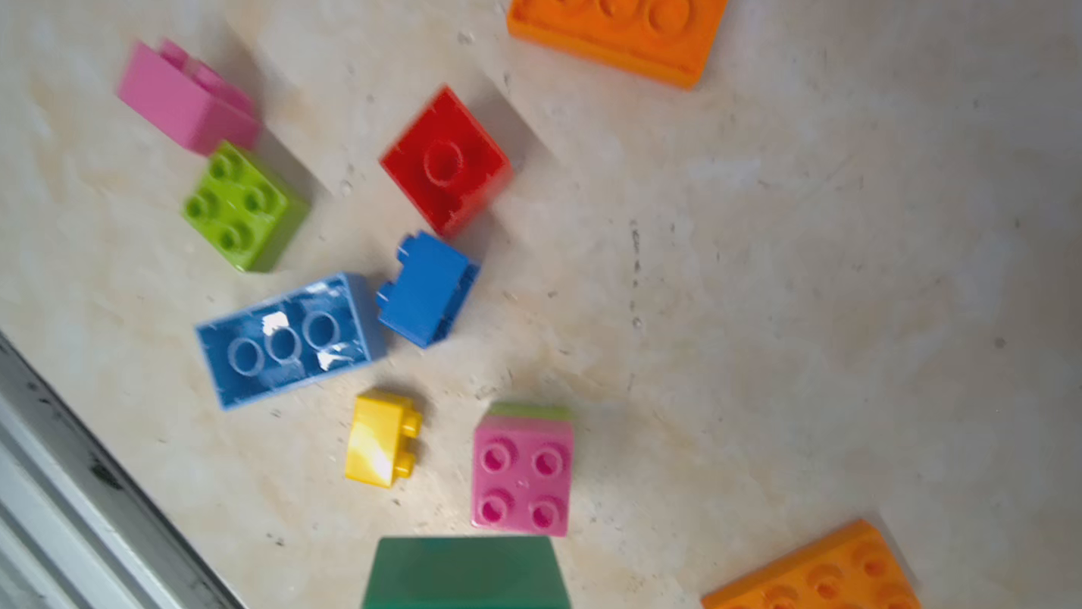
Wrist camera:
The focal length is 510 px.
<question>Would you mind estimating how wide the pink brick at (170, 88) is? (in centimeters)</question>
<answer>Around 2.6 cm</answer>
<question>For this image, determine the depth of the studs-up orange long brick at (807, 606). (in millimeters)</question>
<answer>Around 178 mm</answer>
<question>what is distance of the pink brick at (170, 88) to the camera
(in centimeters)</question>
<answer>Around 17.4 cm</answer>
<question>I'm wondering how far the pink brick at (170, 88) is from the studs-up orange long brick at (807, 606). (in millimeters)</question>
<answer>Around 276 mm</answer>
